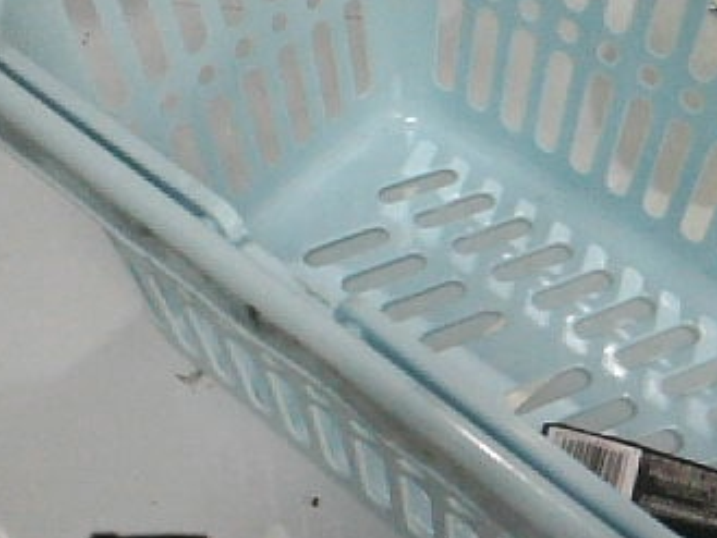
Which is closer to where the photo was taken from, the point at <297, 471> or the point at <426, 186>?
Pretty sure it's the point at <297, 471>.
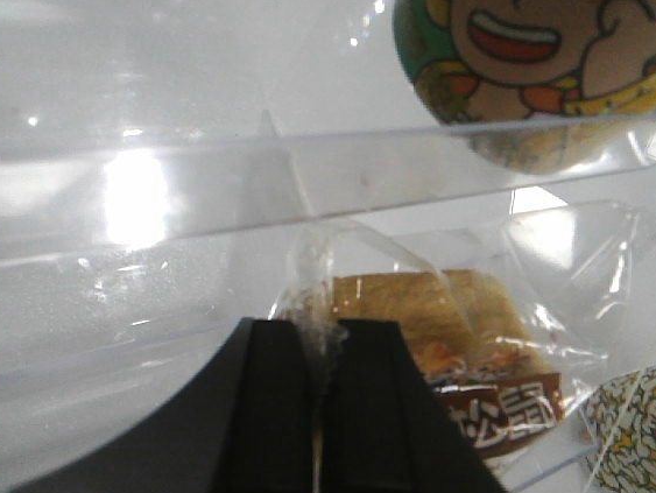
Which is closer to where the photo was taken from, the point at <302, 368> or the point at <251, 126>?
Pretty sure it's the point at <302, 368>.
